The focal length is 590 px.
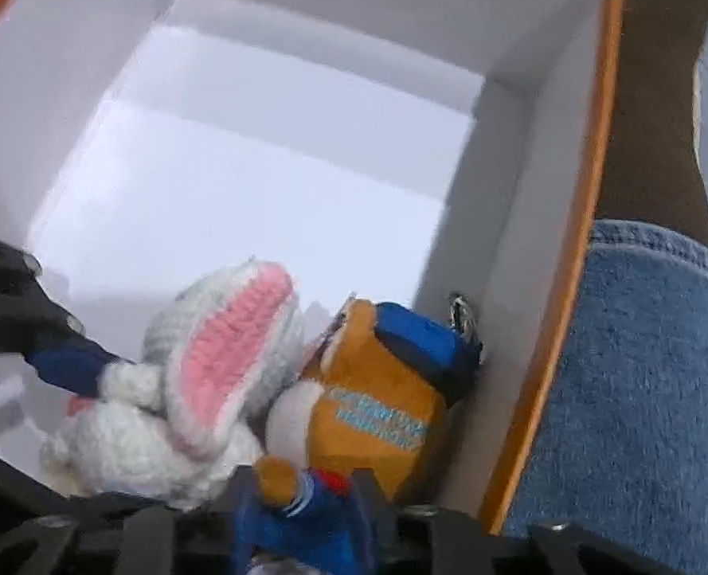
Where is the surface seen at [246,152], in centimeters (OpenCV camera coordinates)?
(-5.2, -6.7, 28.8)

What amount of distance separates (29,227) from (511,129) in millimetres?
243

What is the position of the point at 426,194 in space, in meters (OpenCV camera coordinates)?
(0.035, -0.045, 0.285)

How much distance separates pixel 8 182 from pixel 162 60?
11.7cm

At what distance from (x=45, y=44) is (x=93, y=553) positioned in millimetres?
225

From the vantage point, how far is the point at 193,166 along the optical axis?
284 millimetres

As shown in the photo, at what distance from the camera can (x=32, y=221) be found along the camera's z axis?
0.257m

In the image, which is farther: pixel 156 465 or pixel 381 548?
pixel 156 465

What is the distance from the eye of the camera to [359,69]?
305mm

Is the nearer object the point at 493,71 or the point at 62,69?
the point at 62,69

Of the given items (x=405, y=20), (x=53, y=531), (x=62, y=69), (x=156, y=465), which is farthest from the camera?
(x=405, y=20)

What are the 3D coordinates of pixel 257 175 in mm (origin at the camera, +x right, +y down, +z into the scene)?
(-46, -54, 285)

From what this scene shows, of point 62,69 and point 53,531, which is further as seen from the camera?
point 62,69

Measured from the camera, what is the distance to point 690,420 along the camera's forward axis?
0.172 m

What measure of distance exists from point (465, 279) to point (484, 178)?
0.179ft

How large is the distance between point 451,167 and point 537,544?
9.15 inches

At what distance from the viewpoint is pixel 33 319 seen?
0.149 meters

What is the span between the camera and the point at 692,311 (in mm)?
196

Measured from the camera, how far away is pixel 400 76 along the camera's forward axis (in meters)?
0.304

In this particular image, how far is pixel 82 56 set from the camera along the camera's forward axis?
250 millimetres

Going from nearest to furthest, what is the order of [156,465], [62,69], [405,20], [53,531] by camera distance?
[53,531] → [156,465] → [62,69] → [405,20]

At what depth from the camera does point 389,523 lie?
9.6 centimetres

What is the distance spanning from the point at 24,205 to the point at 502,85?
0.248 metres
